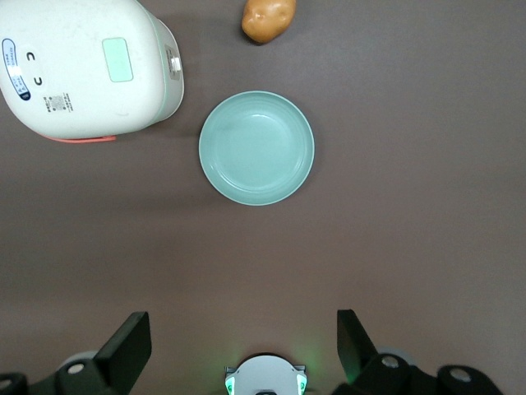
Approach-axis distance from fingertips to the small latch-like button near 173,64, please. Answer in centimeters. Reply in plain English.
30.4cm or so.
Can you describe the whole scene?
A white appliance with pale green trim sits at the top left of a plain brownish-grey surface, with an empty teal plate and a potato nearby. Two dark robot gripper parts reach in at the bottom corners, and a white rounded device with green lights sits between them at the bottom edge.
Does the small latch-like button near 173,64 lie on the left-hand or right-hand side of the gripper? Reply in plain English.
Left, as far as I can tell.
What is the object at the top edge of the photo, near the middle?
It looks like a potato, with smooth light-brown skin.
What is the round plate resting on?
A plain brownish-grey surface
